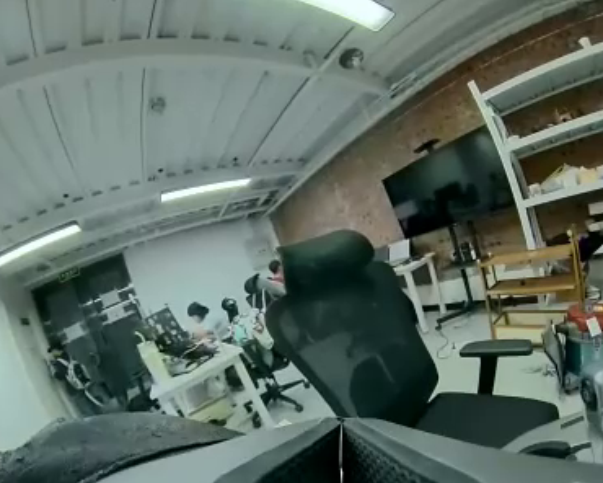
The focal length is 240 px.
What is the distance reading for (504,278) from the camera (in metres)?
1.980

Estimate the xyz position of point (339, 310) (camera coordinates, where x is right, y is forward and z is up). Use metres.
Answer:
(0.111, 0.694, -0.201)

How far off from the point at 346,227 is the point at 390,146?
137.5 cm

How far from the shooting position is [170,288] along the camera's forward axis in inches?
152.74

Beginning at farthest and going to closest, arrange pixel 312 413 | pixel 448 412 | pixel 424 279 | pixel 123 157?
pixel 424 279
pixel 123 157
pixel 312 413
pixel 448 412

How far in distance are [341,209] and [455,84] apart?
7.359 feet

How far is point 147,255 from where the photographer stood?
3866 millimetres

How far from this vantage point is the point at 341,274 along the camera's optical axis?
2.453ft

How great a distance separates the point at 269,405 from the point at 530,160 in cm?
330.8

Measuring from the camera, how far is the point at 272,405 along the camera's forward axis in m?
1.984

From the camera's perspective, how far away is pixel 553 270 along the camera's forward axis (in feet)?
4.414

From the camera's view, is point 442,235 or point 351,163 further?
point 351,163

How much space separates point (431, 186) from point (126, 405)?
390.0cm

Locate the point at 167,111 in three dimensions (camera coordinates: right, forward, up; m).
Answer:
(-1.233, 2.140, 1.221)

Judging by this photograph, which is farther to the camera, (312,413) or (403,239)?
(403,239)

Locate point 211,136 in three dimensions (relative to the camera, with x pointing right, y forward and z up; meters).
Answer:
(-1.029, 2.789, 1.213)

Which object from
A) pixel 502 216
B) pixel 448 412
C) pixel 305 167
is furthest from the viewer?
pixel 305 167

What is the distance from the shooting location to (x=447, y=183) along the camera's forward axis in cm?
207.4

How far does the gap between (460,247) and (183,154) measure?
3239 millimetres

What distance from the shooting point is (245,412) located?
206.5 centimetres

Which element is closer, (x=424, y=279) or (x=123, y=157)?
(x=123, y=157)

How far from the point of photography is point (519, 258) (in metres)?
1.330

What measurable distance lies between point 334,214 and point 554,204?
2.902m
